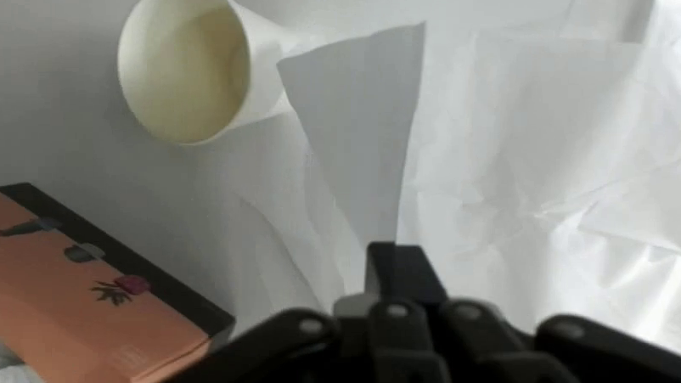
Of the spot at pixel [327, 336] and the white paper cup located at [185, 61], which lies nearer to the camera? The spot at pixel [327, 336]
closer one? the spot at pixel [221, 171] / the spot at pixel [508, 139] The spot at pixel [508, 139]
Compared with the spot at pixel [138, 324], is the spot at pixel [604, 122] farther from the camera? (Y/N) N
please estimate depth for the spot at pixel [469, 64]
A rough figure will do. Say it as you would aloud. Fifteen inches
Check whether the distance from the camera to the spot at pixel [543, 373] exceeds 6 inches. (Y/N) N
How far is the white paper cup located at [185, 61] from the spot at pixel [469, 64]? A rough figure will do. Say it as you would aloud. Seven inches
